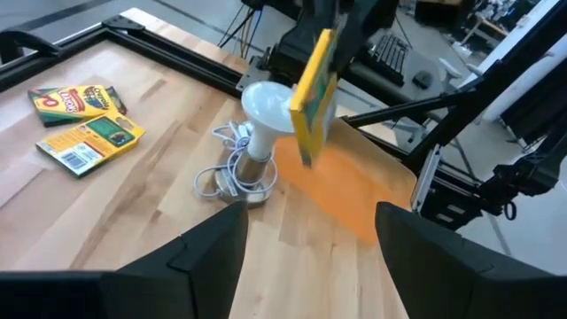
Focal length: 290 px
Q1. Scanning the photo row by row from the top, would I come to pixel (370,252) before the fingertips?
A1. no

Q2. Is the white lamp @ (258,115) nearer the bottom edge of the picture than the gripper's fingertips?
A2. no

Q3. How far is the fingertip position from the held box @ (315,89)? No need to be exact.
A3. 0.12 m

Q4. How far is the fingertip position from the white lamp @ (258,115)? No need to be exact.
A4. 0.25 m

